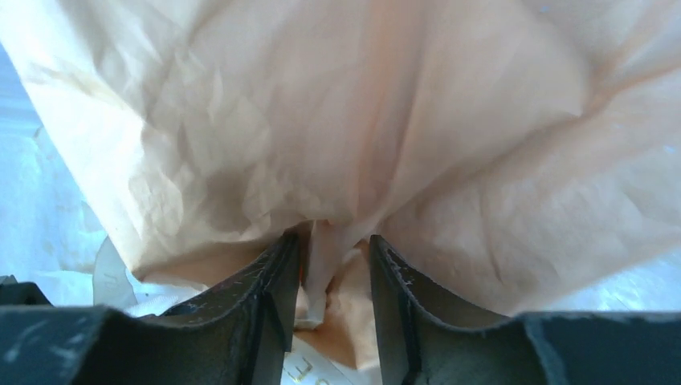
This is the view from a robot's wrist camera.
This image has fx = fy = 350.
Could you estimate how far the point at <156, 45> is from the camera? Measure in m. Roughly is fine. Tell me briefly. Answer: Looking through the camera, the point at <156, 45> is about 0.14m away.
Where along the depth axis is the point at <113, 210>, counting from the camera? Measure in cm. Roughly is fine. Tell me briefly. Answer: Measured from the camera, the point at <113, 210> is 15cm away.
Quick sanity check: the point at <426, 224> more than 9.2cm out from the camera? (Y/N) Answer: Y
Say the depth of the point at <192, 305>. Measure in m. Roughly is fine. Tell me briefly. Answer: The camera sees the point at <192, 305> at a depth of 0.08m.
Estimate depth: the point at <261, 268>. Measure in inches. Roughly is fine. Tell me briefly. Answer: Along the camera's viewing axis, the point at <261, 268> is 4in out.
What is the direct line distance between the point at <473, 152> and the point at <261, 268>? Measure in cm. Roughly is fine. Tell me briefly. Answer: The point at <261, 268> lies at a distance from the point at <473, 152> of about 9cm.
